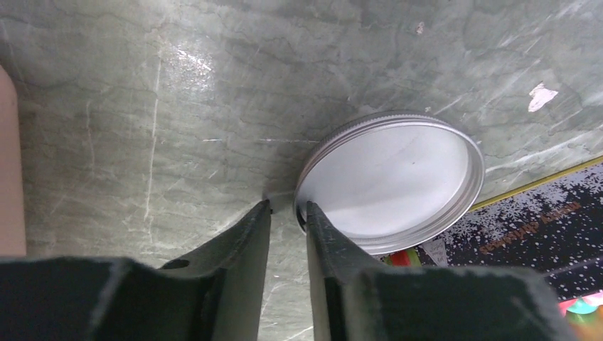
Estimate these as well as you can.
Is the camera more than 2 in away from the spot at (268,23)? yes
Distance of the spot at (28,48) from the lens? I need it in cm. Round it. about 9 cm
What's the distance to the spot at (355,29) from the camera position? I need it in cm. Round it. about 10 cm
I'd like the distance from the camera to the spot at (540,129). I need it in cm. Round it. about 13 cm
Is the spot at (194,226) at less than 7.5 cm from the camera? no
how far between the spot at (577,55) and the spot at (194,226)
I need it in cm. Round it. about 18 cm
